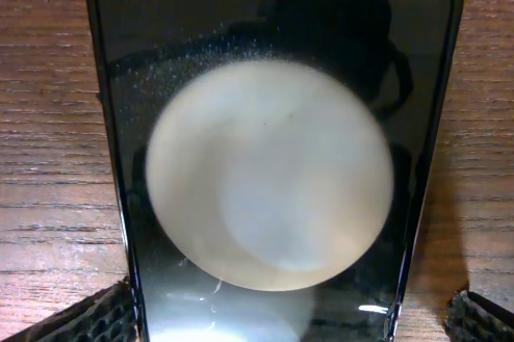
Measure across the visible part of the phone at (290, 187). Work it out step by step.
Real size: about 7.7 cm
Opposite edges: (117, 187), (426, 187)
Size in pixels = 426 - 117 = 309 px
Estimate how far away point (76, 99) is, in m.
0.079
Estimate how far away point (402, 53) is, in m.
0.074
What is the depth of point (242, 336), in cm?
10.3
